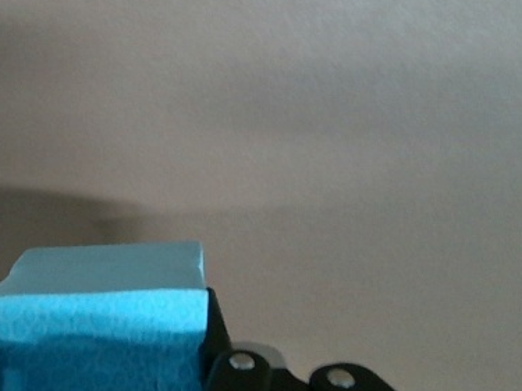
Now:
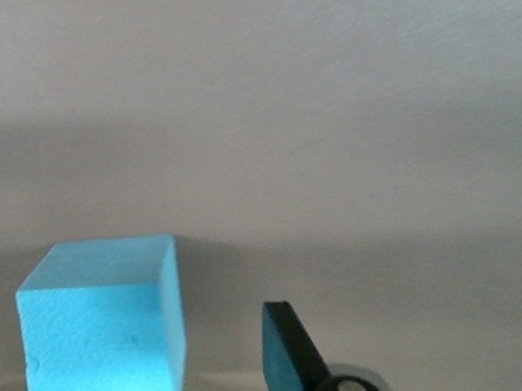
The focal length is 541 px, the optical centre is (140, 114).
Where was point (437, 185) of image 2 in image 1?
[451, 267]
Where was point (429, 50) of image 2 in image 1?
[475, 133]
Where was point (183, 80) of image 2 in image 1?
[215, 124]
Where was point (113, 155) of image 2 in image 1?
[122, 195]
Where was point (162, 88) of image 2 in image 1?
[190, 130]
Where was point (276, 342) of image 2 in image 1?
on the gripper
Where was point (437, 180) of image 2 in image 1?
[452, 262]
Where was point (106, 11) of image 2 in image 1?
[141, 32]
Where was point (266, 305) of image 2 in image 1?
on the gripper
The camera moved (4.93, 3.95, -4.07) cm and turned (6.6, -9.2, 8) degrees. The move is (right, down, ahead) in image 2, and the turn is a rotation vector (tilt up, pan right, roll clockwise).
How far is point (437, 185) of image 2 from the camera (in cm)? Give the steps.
Same point in image 1: (451, 267)
Lens distortion: small
Corrected for the turn = (451, 267) rotated by (-6.6, 9.2, -8) degrees = (622, 301)
Parallax in x = 622 - 437 = 185 px
Pixels from centre = 622 - 140 = 482 px
Depth = (focal length × move right - pixels from centre × move ahead) / parallax = (541 × 4.93 - 482 × (-4.07)) / 185 = (2667.13 - (-1961.74)) / 185 = 4628.87 / 185 = 25.0 cm
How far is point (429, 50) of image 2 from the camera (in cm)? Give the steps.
Same point in image 1: (475, 133)
Lens distortion: small
Corrected for the turn = (475, 133) rotated by (-6.6, 9.2, -8) degrees = (616, 142)
Parallax in x = 616 - 429 = 187 px
Pixels from centre = 616 - 140 = 476 px
Depth = (focal length × move right - pixels from centre × move ahead) / parallax = (541 × 4.93 - 476 × (-4.07)) / 187 = (2667.13 - (-1937.32)) / 187 = 4604.45 / 187 = 24.6 cm
